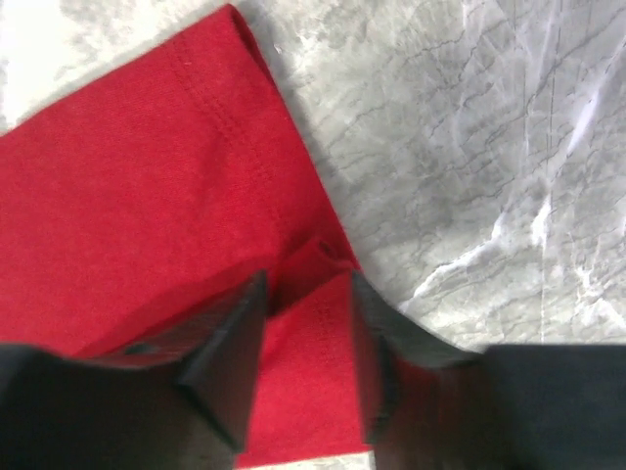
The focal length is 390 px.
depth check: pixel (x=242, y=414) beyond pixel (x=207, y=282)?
Nope.
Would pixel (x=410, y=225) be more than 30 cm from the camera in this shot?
Nope.
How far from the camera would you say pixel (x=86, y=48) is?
13 cm.
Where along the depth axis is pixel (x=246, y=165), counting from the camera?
14 cm.
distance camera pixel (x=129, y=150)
15 cm.
